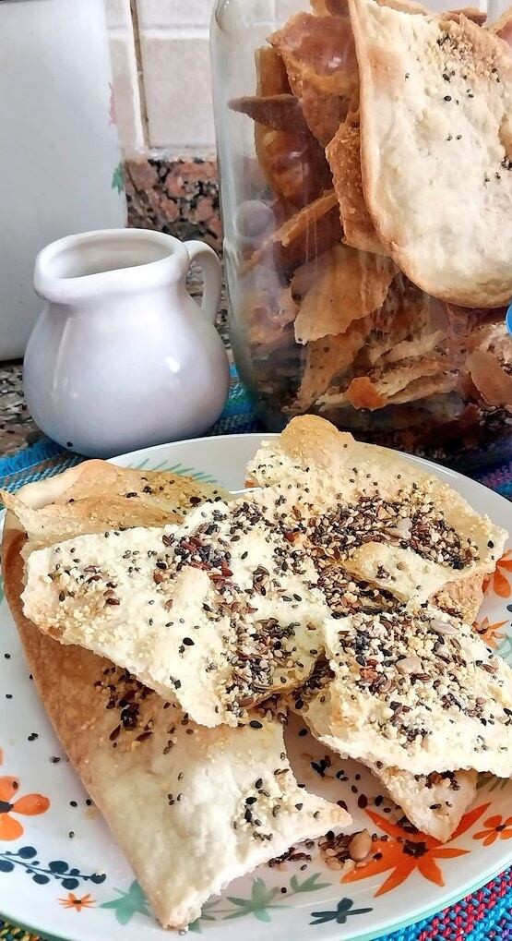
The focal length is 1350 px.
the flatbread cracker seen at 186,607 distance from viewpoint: 43 cm
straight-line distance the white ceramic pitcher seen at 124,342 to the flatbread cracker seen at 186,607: 16 cm
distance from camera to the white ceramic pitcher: 56 cm
